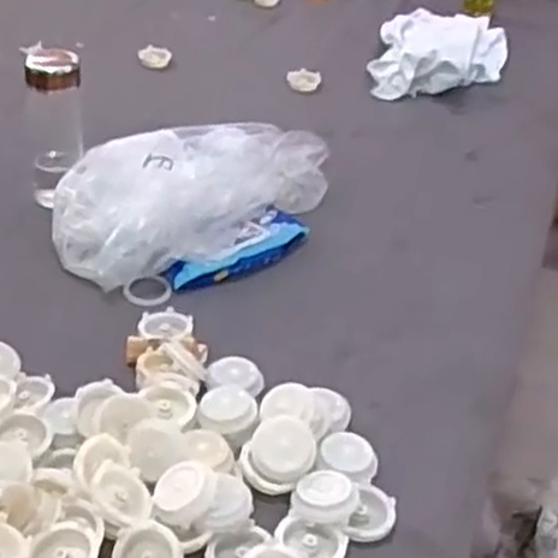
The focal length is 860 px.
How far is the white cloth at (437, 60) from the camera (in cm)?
158.0
